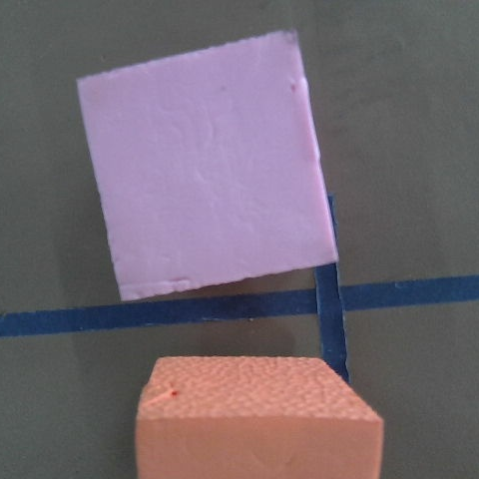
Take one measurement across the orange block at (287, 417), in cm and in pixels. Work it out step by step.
Physical span ≈ 5.8 cm
Opposite edges: (137, 417), (380, 417)
Apparent span = 380 - 137 = 243 px
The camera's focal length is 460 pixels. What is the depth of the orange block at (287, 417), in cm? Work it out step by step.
Distance from the camera = focal length · physical span / apparent span = 460 · 5.8 / 243 = 11.0 cm
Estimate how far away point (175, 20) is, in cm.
18.2
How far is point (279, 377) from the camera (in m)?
0.133
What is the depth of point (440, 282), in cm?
17.7
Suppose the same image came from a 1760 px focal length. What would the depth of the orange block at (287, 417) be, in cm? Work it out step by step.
Distance from the camera = focal length · physical span / apparent span = 1760 · 5.8 / 243 = 42.0 cm
